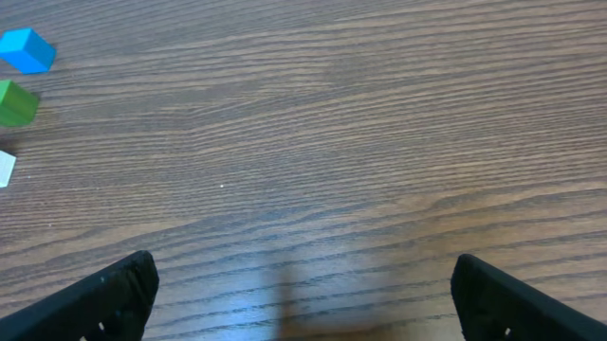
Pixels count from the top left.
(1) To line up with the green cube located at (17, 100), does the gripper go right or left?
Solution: left
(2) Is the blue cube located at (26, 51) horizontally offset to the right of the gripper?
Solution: No.
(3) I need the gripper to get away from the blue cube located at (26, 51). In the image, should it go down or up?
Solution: down
